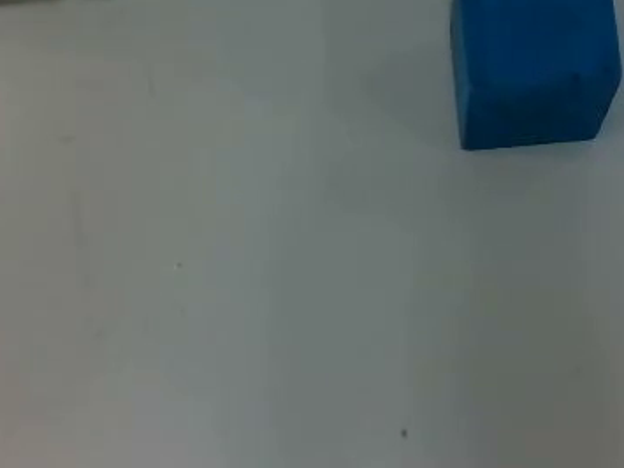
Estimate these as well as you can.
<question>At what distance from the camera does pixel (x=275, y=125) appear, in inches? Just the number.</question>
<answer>15.8</answer>
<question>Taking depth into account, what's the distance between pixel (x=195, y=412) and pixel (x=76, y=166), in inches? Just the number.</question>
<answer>4.1</answer>
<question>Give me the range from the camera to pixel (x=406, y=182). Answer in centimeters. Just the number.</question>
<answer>38.9</answer>
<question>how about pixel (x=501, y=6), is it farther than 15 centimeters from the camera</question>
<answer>yes</answer>
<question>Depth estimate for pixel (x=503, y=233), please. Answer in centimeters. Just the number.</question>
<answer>37.9</answer>
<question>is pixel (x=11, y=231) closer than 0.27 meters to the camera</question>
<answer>no</answer>
